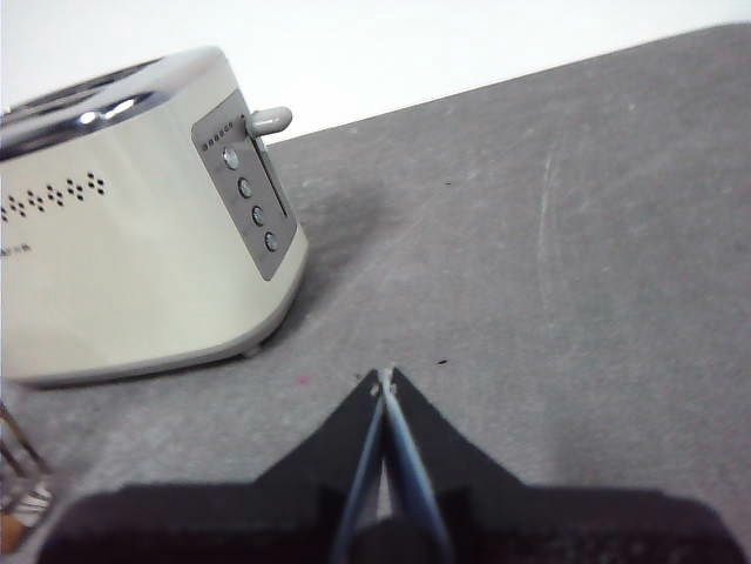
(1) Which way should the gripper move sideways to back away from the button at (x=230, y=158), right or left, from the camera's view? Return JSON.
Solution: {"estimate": "right"}
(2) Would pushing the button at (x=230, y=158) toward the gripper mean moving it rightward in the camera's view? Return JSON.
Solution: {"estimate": "yes"}
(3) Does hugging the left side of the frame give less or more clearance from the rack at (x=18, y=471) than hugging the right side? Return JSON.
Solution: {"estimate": "less"}
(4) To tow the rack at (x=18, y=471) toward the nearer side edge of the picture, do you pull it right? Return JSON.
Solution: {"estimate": "no"}
